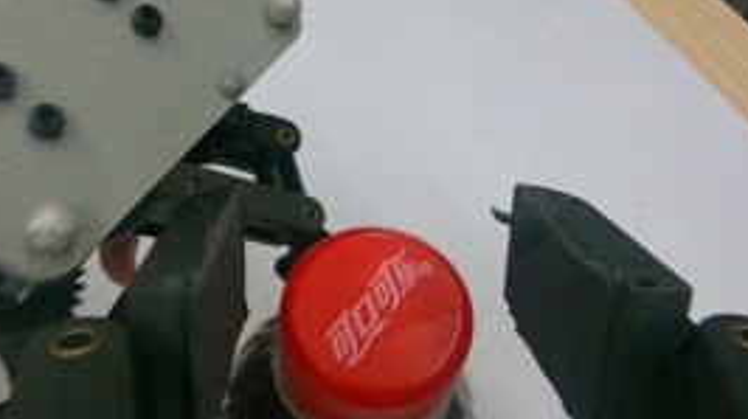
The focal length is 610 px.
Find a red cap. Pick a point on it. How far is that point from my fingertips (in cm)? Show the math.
Where the fingertips would meet: at (373, 231), depth ≈ 11.2 cm
Red cap: at (375, 330), depth ≈ 7.9 cm
Ahead = object depth − fingertip depth = 7.9 − 11.2 = -3.3 cm
Right of the fingertips ≈ -0.2 cm
Down from the fingertips ≈ 1.1 cm
Total distance = √(ahead² + right² + down²) = √((-3.3)² + (-0.2)² + 1.1²) = 3.5 cm
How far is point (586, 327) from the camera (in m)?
0.092
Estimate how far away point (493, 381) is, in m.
0.296
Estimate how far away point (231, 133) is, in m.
0.158
